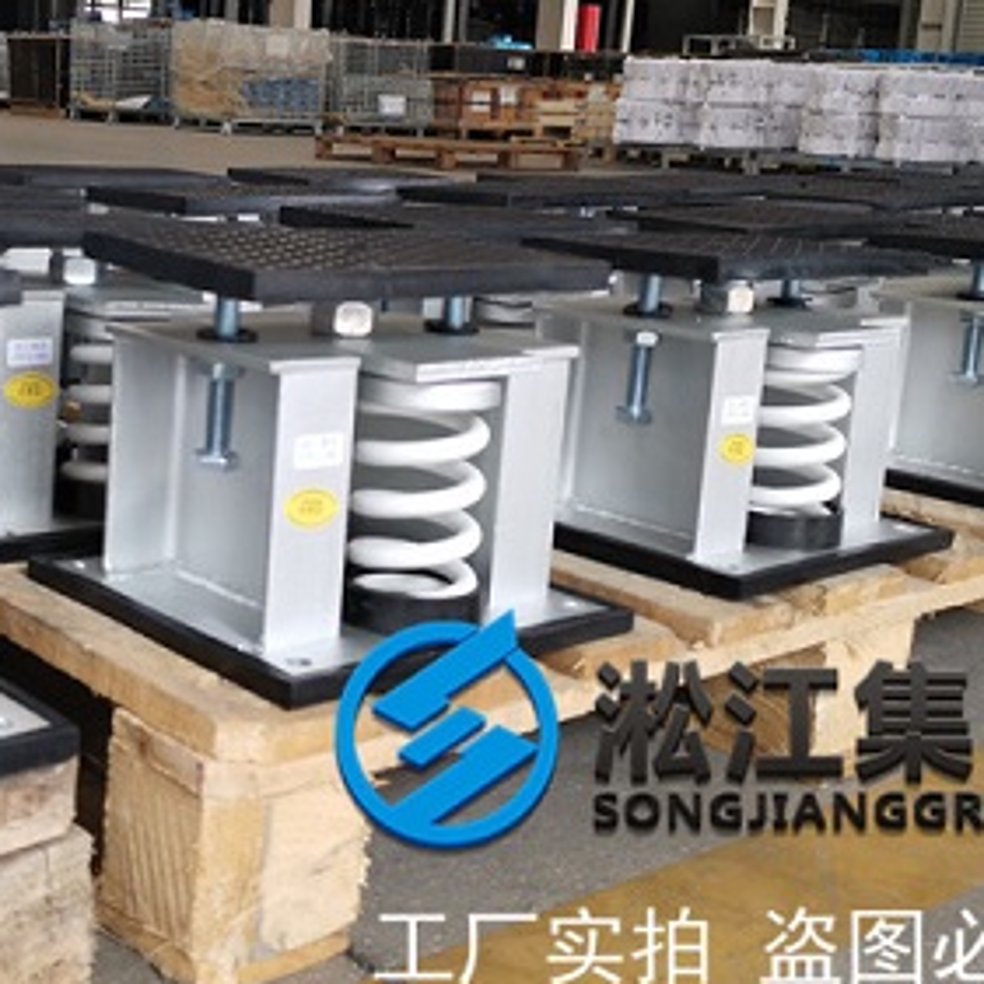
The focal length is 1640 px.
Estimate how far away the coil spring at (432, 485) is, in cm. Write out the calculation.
Endpoints: (431, 382), (408, 623)
Physical size: about 13.6 cm
Size in the image = sqrt((431 - 408)^2 + (623 - 382)^2) = 242 px
Distance from the camera = focal length * physical size / size in the image = 1640 * 13.6 / 242 = 92.2 cm
